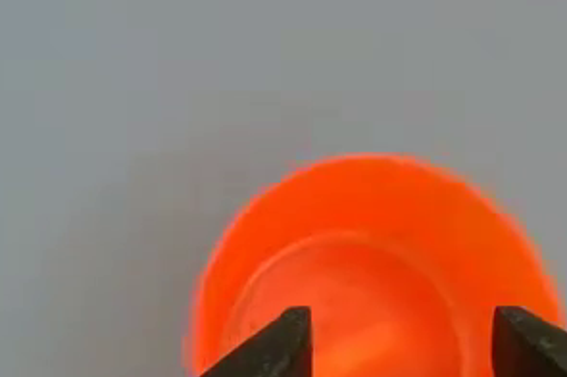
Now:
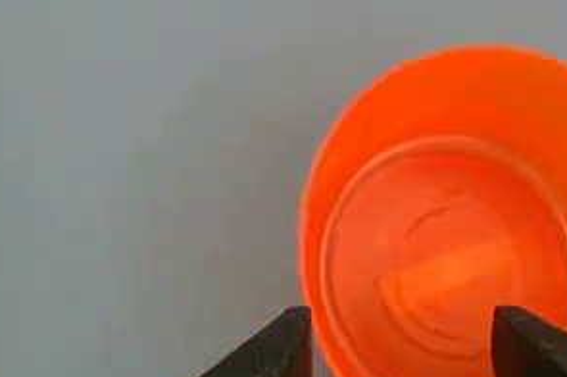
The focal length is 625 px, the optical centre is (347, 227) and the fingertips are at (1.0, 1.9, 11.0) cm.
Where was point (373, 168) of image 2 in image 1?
[270, 262]
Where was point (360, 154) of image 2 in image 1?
[255, 252]
